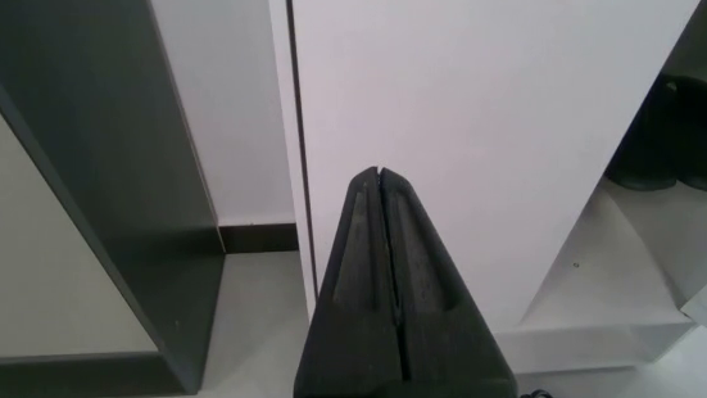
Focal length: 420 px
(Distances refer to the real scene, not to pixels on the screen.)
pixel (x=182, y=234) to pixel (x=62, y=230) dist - 0.25 m
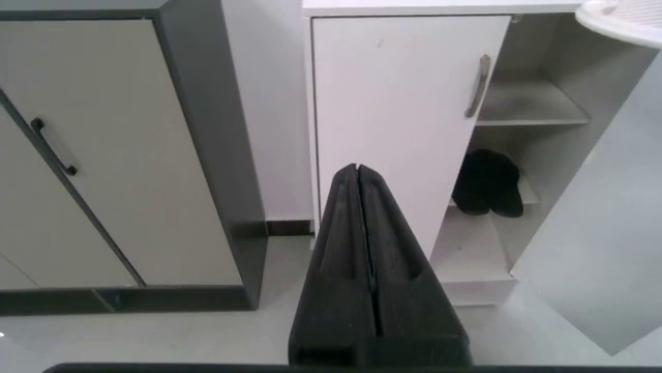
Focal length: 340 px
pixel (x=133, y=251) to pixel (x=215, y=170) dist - 0.31 m
